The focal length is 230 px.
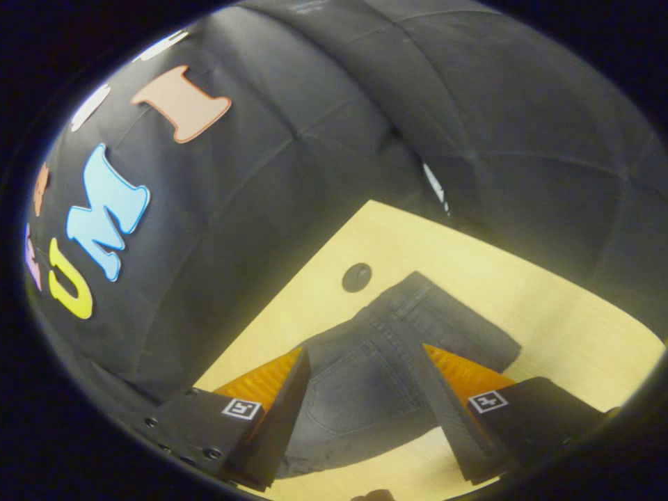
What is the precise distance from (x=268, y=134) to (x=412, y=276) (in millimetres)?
473

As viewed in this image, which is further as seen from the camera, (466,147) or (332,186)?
(332,186)

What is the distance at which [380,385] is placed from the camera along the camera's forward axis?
0.19 metres

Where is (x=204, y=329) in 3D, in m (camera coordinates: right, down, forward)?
(-0.395, 0.260, 0.546)

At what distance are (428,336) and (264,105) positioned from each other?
1.970ft

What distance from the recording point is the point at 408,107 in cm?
36.4

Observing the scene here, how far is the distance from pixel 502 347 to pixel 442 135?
45.4 centimetres

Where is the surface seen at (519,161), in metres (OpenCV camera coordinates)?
(0.330, -0.193, 0.268)

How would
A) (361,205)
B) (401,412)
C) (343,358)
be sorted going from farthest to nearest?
1. (361,205)
2. (343,358)
3. (401,412)

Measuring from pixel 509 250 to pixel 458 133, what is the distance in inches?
15.44

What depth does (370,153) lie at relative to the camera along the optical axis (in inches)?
20.52

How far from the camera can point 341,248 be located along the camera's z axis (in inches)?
16.67

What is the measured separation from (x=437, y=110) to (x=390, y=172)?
0.840 feet

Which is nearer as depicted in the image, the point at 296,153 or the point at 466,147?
the point at 466,147

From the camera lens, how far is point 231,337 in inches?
23.17

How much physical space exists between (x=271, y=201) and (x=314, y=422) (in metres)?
0.51

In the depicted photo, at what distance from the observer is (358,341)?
0.25 metres

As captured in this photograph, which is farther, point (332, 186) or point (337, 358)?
point (332, 186)

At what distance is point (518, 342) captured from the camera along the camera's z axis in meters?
0.14

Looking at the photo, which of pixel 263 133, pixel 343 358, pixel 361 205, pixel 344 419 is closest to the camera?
pixel 344 419

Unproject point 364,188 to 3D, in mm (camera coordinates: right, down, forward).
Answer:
(80, -193, 587)

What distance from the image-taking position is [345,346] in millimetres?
257

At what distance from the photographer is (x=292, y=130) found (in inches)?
18.12
